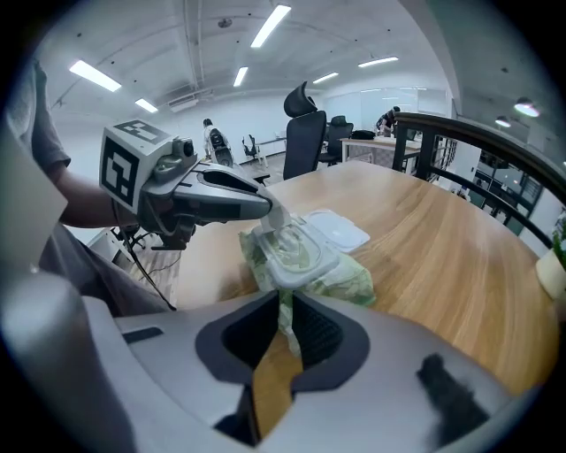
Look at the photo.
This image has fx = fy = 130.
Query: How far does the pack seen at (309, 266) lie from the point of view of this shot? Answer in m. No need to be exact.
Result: 0.12 metres from the camera.
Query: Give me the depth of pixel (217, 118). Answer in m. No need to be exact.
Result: Depth: 3.85 metres.
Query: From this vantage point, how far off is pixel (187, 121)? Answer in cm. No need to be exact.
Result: Estimated at 342 centimetres.
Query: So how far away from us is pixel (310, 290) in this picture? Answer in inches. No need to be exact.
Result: Its depth is about 4 inches.
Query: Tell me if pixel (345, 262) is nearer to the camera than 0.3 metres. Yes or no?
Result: yes
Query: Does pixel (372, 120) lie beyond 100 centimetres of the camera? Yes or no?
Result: yes
